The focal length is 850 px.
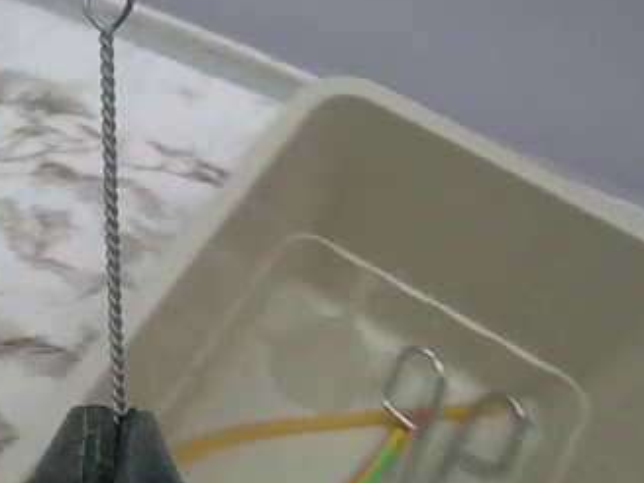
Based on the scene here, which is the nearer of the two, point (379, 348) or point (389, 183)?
point (389, 183)

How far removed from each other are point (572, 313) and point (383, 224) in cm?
9.9

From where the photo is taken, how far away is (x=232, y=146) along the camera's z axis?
0.562 metres

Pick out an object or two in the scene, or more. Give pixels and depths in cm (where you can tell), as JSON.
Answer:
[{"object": "thin twisted-wire stem", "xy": [110, 197]}, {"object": "amber rubber tube", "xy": [275, 429], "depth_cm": 45.3}]

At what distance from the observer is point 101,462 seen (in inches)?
4.23

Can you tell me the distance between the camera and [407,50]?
58.3cm

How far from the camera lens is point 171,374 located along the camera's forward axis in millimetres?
395

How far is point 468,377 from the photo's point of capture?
491 millimetres

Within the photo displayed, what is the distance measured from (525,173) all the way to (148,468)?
0.318 m

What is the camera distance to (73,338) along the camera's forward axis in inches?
18.10

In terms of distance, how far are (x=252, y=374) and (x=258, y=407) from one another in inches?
0.78

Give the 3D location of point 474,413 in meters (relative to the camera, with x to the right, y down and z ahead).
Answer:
(0.081, 0.095, 0.483)

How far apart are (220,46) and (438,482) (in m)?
0.333

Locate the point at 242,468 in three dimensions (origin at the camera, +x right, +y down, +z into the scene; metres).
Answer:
(-0.041, 0.118, 0.437)

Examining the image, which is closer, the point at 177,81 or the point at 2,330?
the point at 2,330

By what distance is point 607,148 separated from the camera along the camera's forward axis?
0.594 meters

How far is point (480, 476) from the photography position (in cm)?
46.5

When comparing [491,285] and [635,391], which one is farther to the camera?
[491,285]
